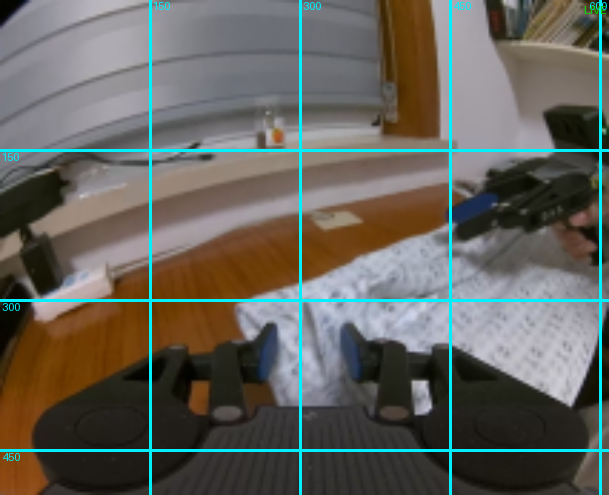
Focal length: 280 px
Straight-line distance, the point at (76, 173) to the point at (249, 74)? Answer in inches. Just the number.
12.9

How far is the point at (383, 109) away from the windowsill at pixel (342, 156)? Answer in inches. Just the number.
9.3

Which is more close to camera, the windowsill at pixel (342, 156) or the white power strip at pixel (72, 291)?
white power strip

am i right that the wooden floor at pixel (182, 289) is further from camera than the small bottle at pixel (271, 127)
no

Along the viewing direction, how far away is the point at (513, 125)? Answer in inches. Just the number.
29.1

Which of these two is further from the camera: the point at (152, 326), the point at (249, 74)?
point at (249, 74)

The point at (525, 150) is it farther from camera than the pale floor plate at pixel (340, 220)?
yes

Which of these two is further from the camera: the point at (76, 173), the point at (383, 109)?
point at (383, 109)

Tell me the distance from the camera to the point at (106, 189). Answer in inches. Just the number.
11.1

